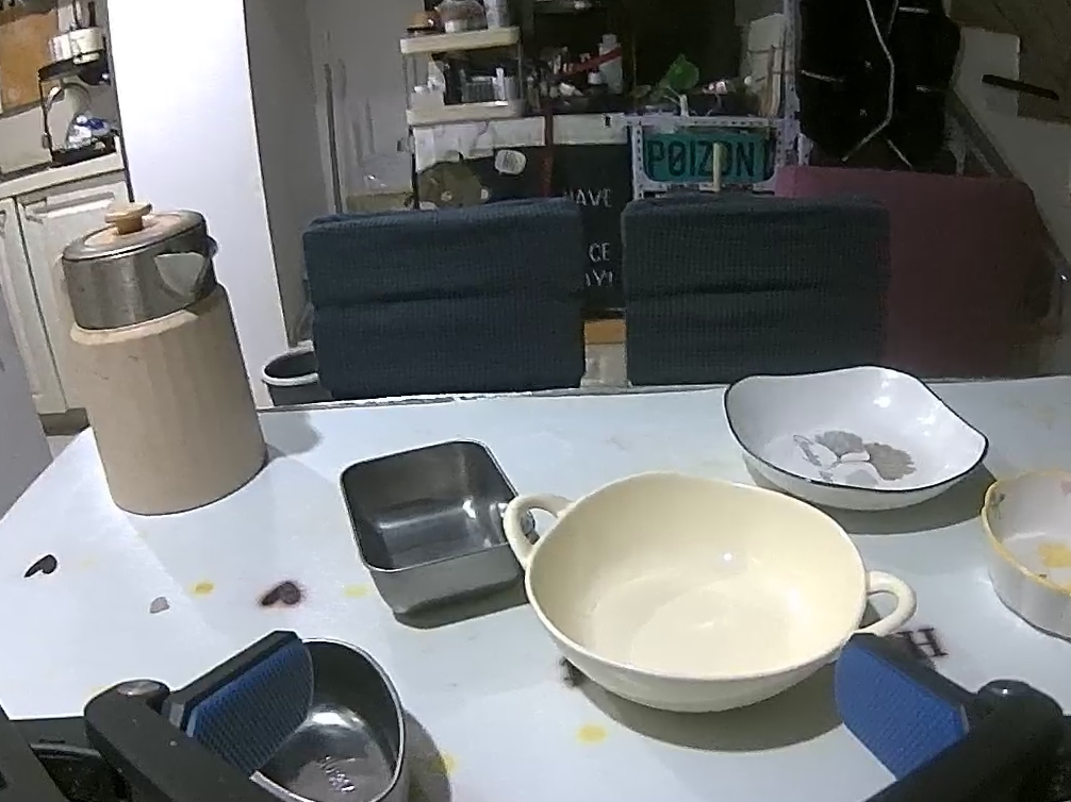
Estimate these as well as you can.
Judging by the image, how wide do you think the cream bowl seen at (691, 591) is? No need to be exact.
That'd be about 176 millimeters.
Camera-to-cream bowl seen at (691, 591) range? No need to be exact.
It's roughly 479 millimeters from the lens.
